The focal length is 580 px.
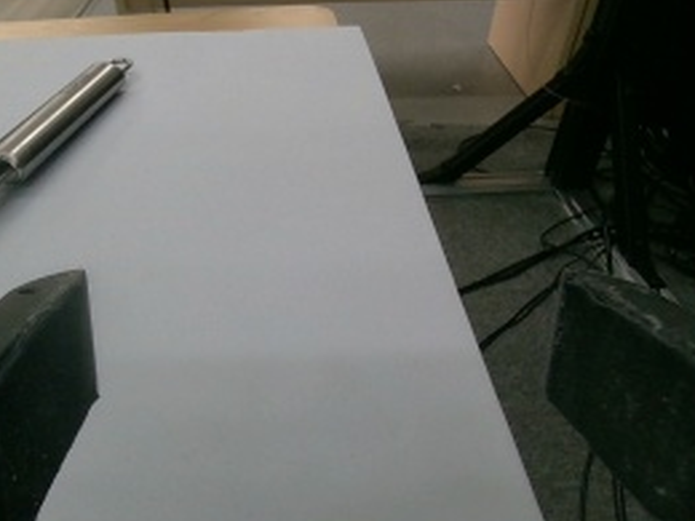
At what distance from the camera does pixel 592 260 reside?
127.0cm

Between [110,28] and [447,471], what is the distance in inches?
15.96

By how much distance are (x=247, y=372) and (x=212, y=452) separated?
27 mm

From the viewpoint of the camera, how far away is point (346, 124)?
27.5 centimetres

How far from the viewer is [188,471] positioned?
5.52 inches

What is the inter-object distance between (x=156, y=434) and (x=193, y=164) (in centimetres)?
13.3

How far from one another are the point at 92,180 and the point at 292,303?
0.114 meters

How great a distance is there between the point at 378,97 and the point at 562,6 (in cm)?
154.3

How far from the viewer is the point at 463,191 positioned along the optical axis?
4.775ft

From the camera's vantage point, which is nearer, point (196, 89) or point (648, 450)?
point (648, 450)

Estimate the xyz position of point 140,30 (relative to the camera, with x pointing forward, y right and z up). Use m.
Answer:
(0.414, -0.152, 0.169)

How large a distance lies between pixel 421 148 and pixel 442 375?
1.461m

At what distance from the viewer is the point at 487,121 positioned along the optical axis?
1.705 m

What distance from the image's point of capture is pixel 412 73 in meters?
1.937

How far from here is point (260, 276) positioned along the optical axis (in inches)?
7.67

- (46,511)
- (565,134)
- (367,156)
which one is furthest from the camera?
(565,134)

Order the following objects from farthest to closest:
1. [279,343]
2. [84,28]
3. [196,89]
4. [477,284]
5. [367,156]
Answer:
[477,284] → [84,28] → [196,89] → [367,156] → [279,343]

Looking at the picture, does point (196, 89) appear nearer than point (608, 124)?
Yes

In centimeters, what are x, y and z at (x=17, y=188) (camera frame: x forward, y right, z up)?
(23.0, -13.9, 3.1)

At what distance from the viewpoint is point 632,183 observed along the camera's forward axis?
1.234 metres

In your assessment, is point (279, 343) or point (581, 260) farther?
point (581, 260)

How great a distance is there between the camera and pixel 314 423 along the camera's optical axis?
15.3cm

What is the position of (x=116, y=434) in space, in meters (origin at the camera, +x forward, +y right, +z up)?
(0.147, -0.061, -0.046)
